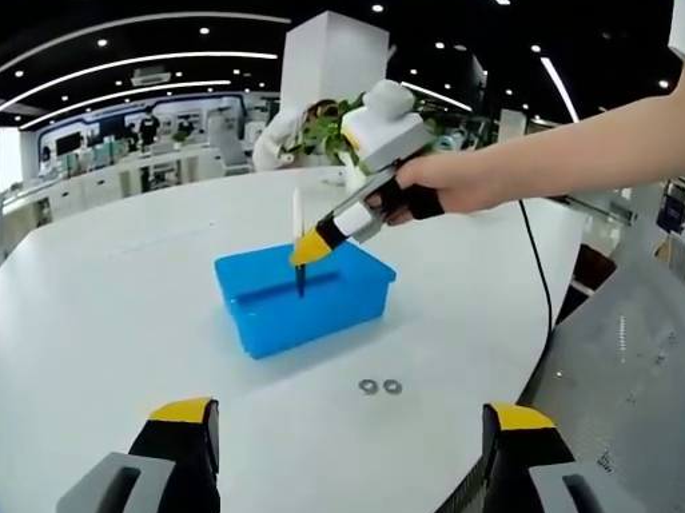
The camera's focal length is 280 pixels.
camera-to-surface at (323,430) distance - 7 inches.
closer one (the surface at (481,254), the surface at (253,72)) - The surface at (481,254).
measured distance the surface at (407,178) to the surface at (317,384) - 8 inches.
the surface at (481,254) to the surface at (331,262) dist - 12 inches.
nearer the camera, the surface at (331,262) or the surface at (407,178) - The surface at (407,178).
